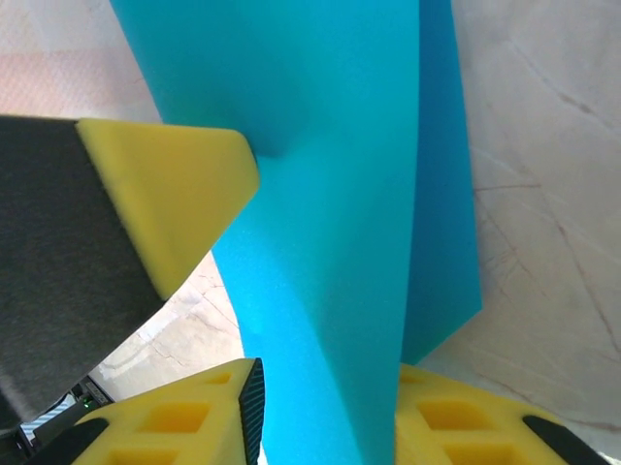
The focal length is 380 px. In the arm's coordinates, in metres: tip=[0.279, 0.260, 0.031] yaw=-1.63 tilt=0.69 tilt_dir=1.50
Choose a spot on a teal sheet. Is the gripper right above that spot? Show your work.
Teal sheet: at (313, 77)
Where the gripper would land: (341, 349)
Offset right in the image: about -0.011 m
Offset up in the image: about 0.066 m
Image right, in the arm's axes = (cos(yaw), sin(yaw)) = (cos(-1.63), sin(-1.63)) = (-0.059, -0.998)
Image up, in the arm's axes = (-sin(yaw), cos(yaw)) = (0.998, -0.059)
Move = offset right * image right + offset up * image up = -0.011 * (-0.059, -0.998) + 0.066 * (0.998, -0.059) = (0.067, 0.007) m
Goal = tip + move = (0.279, 0.260) + (0.067, 0.007) = (0.346, 0.267) m
Distance to move = sqrt(0.067^2 + 0.007^2) = 0.067 m
Lined up (within 0.02 m)? 0.067 >= 0.02, so no
